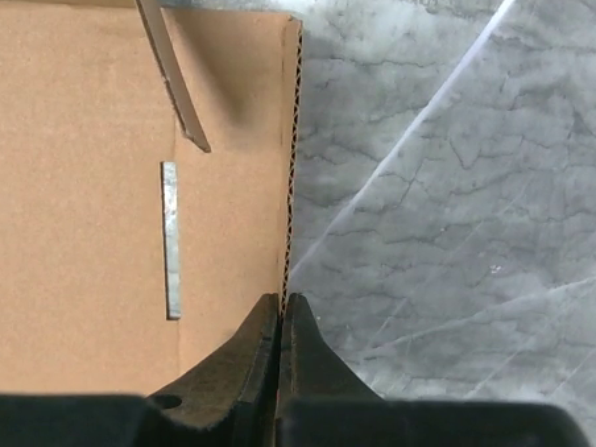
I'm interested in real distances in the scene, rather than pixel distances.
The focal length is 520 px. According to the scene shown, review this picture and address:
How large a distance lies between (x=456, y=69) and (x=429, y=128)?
0.055 ft

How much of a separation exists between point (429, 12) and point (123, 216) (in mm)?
101

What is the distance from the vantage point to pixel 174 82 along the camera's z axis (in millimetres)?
124

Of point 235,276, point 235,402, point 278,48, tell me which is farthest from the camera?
point 235,276

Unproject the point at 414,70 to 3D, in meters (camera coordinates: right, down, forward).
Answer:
(0.031, -0.041, 0.140)

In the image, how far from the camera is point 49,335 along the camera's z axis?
6.39 inches

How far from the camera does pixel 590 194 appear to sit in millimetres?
151

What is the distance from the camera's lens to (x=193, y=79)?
139 mm

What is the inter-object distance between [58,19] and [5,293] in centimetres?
8.2

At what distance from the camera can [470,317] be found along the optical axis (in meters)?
0.16

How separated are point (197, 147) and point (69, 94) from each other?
0.118ft

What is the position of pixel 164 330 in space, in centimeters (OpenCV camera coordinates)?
(-4.2, 3.4, 16.2)

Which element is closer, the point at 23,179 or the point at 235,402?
the point at 235,402

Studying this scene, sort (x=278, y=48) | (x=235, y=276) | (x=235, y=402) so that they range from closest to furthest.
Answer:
(x=235, y=402) < (x=278, y=48) < (x=235, y=276)

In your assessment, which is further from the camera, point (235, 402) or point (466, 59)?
point (466, 59)

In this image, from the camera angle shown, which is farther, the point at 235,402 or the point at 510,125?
the point at 510,125

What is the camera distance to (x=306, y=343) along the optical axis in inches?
4.08

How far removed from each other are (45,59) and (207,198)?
0.06 meters

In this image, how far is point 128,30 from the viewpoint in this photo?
0.441 ft

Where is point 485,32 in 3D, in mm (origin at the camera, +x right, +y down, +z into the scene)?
(49, -50, 137)

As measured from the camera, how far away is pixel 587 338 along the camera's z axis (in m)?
0.17

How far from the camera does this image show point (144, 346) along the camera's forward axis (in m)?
0.16

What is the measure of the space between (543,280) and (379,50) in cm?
8.6
